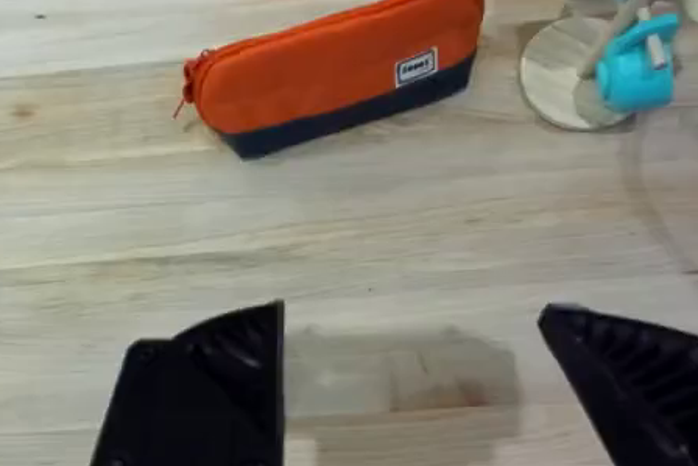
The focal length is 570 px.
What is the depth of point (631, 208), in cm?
45.2
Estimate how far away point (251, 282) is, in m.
0.471
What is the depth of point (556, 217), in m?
0.456
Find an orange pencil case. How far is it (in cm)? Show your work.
Location: (295, 83)
Endpoints: (200, 112), (478, 30)
Size in the image = √((478 − 200)² + (112 − 30)²) = 290 px
True size ≈ 22.8 cm
Depth = focal length × true size / size in the image = 570 × 22.8 / 290 = 44.8 cm
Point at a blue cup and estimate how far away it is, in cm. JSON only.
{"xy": [634, 86], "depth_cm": 39.5}
